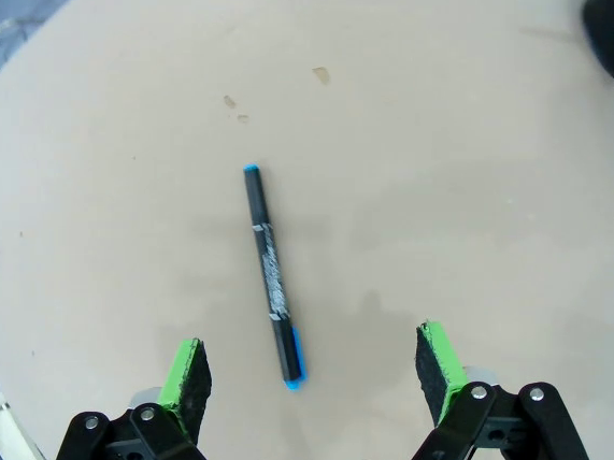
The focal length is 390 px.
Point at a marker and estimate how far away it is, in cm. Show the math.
Position in the image: (288, 346)
Endpoints: (247, 166), (298, 388)
Span in pixels = sqrt((298 - 247)^2 + (388 - 166)^2) = 228 px
Physical span ≈ 13.4 cm
Depth = focal length * physical span / span in pixels = 390 * 13.4 / 228 = 22.9 cm
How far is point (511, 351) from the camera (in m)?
0.21
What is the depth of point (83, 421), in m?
0.09
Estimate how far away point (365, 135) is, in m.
0.22
